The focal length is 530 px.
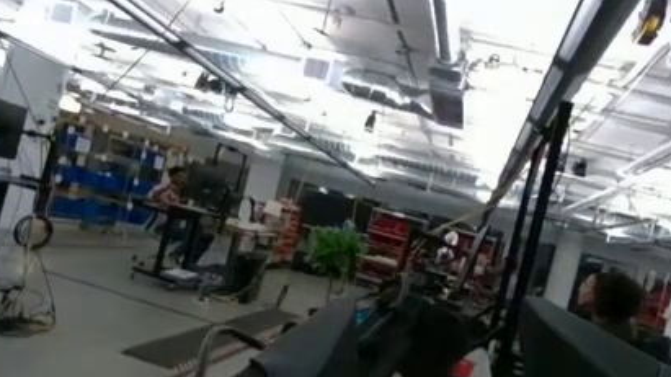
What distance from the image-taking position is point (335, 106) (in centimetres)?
579.1

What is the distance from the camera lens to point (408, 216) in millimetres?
5479

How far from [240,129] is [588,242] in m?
3.87

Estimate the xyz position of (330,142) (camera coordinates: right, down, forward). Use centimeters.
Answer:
(-3.1, -48.4, 581.9)

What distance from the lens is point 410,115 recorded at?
5.59m

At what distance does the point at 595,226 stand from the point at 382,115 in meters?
2.44

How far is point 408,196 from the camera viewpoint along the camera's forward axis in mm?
5598

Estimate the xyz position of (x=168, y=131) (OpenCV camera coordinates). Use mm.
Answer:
(-1803, -614, 6138)

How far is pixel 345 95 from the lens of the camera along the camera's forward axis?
5.77 meters

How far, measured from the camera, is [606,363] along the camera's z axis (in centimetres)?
6.9

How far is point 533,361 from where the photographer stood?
0.296ft

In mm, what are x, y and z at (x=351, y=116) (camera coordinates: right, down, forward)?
(196, -758, 5751)

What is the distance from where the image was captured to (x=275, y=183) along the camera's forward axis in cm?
595.2

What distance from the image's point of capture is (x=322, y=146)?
584.6cm
